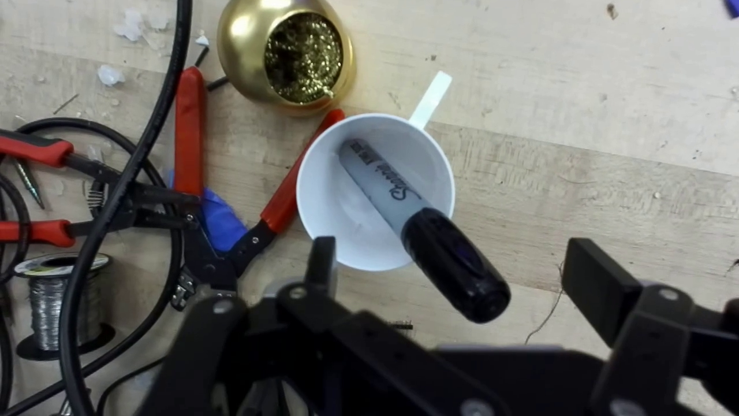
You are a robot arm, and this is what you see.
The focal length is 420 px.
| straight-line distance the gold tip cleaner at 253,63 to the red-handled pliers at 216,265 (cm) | 14.0 |
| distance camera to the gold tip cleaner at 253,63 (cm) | 20.8 |
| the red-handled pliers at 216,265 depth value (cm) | 28.3 |
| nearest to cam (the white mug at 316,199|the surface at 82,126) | white mug at 316,199 |
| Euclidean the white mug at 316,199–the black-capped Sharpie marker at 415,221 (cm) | 6.7 |
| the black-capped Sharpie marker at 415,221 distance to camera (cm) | 17.3 |
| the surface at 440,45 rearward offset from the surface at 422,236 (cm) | 9.2 |
